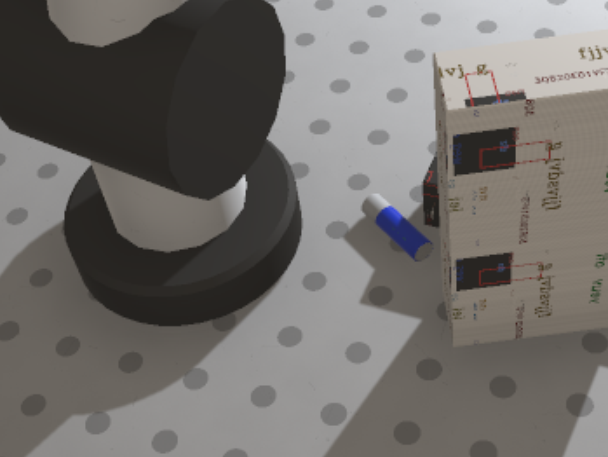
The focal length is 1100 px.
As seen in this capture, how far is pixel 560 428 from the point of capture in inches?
21.72

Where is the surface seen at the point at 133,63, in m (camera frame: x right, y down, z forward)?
(-0.078, -0.075, 0.505)

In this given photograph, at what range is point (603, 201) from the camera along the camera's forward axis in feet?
1.671

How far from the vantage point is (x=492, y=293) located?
0.557m

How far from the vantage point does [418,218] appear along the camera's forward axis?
0.653m

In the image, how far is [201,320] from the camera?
61.5 cm

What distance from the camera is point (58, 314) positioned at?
0.639m

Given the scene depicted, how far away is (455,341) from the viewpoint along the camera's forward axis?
1.922ft

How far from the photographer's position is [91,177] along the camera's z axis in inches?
25.95

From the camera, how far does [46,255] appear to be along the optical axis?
67.0 centimetres

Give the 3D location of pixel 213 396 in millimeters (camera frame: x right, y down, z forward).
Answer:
(-48, 90, 589)
